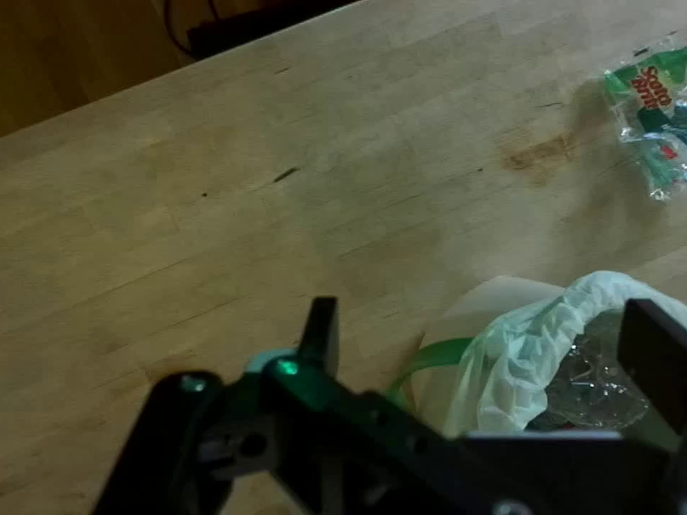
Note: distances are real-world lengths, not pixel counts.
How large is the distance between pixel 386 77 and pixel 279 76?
0.09 meters

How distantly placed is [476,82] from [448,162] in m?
0.07

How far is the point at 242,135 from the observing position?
43.3cm

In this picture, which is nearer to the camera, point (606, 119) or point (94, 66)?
point (606, 119)

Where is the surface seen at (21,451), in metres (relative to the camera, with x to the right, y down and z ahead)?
(-0.267, 0.162, 0.455)

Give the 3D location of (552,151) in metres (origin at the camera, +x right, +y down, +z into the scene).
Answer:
(0.185, -0.094, 0.453)

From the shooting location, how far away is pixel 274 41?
1.401ft

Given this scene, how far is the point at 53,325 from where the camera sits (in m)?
0.44

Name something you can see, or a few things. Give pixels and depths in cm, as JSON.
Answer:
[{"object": "packet", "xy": [675, 118], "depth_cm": 43.8}, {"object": "bag", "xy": [517, 358], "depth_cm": 24.9}]

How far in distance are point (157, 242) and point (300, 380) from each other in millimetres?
359

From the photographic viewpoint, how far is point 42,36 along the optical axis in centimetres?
115.1

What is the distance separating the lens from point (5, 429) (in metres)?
0.45

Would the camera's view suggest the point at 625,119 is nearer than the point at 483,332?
No

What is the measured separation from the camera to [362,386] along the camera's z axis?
1.538ft

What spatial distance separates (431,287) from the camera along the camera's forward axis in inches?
18.11

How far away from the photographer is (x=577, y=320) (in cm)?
24.9

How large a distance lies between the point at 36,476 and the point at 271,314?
0.785ft

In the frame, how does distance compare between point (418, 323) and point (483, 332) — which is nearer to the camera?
point (483, 332)
